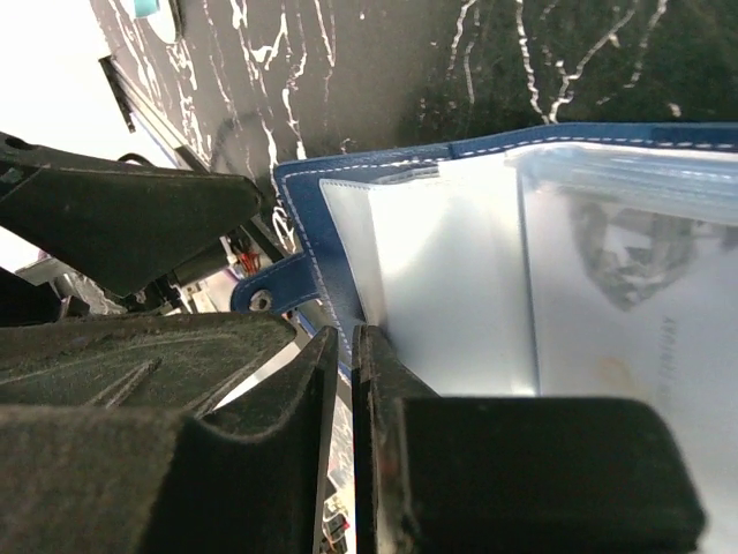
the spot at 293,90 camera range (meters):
0.189
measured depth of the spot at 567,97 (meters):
0.093
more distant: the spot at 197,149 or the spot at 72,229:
spot at 197,149
